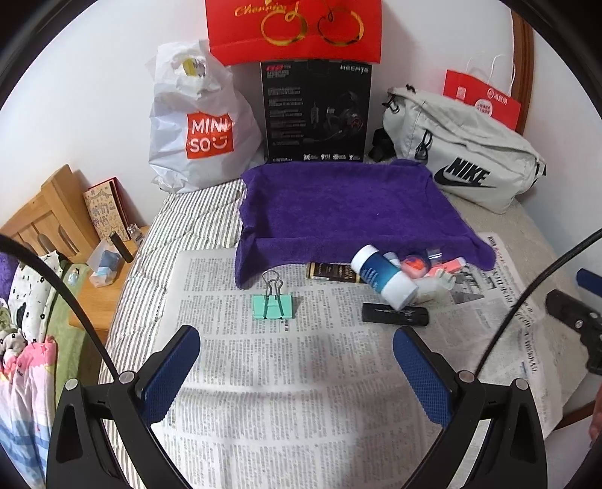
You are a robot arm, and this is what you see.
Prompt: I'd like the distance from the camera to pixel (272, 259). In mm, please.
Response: Approx. 282 mm

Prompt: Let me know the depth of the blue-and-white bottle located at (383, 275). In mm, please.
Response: Approx. 226 mm

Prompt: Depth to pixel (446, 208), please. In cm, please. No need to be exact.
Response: Approx. 32 cm

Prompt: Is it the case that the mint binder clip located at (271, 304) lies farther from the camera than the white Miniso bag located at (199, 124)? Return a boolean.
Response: False

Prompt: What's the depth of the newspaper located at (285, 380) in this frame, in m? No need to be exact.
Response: Approx. 0.20 m

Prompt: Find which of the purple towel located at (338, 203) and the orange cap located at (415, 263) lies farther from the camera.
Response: The purple towel

